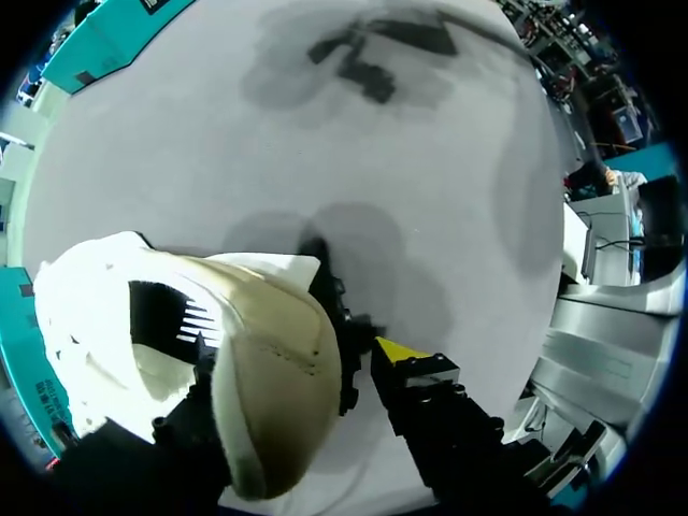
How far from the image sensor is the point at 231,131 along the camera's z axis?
5.54 inches

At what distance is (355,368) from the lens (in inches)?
5.81

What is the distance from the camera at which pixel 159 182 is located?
0.447ft

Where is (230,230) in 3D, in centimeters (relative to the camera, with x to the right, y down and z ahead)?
(-7.2, -1.8, 14.2)

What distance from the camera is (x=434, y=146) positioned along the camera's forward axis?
152mm

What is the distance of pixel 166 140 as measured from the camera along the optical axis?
136 mm

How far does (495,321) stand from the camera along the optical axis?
0.515 ft

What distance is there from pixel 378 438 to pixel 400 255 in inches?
6.30

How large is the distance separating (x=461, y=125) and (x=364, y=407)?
251 mm

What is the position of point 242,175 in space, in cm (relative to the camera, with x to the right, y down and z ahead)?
(-6.5, -5.7, 14.2)

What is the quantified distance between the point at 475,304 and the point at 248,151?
0.685 ft

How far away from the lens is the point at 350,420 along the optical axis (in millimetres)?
149

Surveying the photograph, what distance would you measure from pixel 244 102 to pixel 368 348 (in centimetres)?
21.1

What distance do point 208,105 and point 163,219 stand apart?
0.10m

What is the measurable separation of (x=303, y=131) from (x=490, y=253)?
0.570 ft

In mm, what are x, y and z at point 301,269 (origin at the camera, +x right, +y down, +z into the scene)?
(-21, 7, 138)

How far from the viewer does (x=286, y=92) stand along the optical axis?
0.470 ft

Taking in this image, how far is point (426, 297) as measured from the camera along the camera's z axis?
15.2 centimetres
